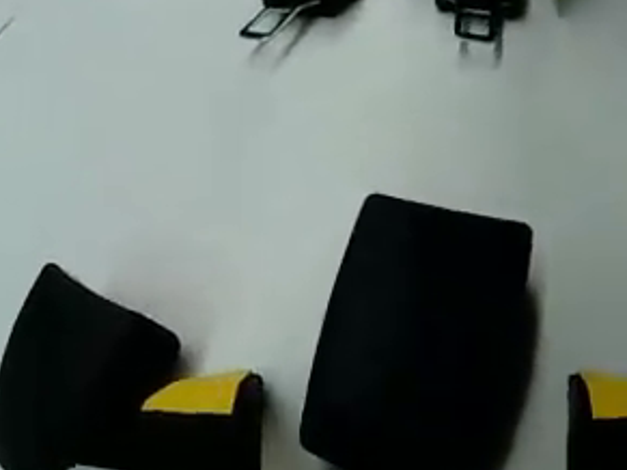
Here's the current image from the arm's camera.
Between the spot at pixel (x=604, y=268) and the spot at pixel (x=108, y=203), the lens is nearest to the spot at pixel (x=604, y=268).
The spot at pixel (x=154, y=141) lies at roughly 199 millimetres from the camera.
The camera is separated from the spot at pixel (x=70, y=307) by 125 millimetres.
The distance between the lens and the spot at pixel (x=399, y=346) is 104 millimetres.
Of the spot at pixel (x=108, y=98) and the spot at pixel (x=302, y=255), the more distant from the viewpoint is the spot at pixel (x=108, y=98).
